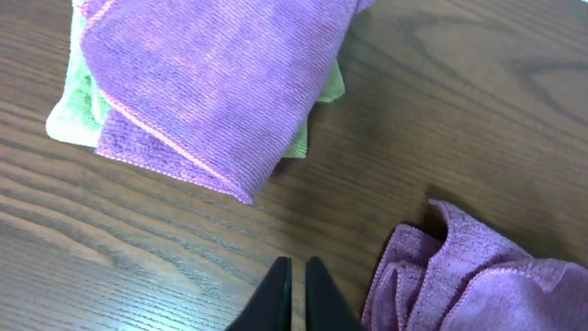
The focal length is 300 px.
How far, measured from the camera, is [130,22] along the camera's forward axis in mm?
151

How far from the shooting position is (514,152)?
0.798 ft

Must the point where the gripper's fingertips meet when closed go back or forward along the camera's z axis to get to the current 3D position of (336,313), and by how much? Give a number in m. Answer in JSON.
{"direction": "back", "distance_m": 0.036}

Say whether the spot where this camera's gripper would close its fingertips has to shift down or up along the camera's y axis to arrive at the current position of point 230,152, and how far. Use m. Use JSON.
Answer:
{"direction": "up", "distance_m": 0.041}

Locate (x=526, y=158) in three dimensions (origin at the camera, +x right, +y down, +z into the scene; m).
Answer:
(0.190, -0.006, 0.243)

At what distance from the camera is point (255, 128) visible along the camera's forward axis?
15.9cm

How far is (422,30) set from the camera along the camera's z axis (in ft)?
0.847

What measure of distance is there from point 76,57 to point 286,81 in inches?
6.27

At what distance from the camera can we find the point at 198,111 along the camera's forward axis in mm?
160

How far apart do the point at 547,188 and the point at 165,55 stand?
294 mm

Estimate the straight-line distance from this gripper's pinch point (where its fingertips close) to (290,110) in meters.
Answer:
0.090

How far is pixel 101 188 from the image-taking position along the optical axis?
20.0cm

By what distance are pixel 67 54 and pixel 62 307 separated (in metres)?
0.174

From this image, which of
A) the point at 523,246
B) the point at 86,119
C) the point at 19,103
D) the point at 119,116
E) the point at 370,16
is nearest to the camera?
the point at 119,116

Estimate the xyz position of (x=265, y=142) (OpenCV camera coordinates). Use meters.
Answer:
(-0.016, -0.013, 0.156)

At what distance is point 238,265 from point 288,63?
0.432ft

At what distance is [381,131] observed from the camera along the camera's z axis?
23.3cm

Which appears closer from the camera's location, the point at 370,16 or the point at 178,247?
the point at 178,247

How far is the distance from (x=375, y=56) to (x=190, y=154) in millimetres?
175

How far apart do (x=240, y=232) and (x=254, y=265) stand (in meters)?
0.024

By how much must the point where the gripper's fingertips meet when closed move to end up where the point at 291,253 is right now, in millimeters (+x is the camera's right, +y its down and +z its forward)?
(-2, 26, 110)

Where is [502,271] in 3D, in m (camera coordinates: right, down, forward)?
(0.121, 0.062, 0.174)

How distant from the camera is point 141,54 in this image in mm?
151

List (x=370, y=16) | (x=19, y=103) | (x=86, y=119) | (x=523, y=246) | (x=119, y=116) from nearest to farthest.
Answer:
(x=119, y=116) < (x=86, y=119) < (x=19, y=103) < (x=523, y=246) < (x=370, y=16)

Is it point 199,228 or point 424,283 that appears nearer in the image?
point 424,283

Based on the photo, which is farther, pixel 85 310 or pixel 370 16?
pixel 370 16

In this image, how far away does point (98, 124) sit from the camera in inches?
7.00
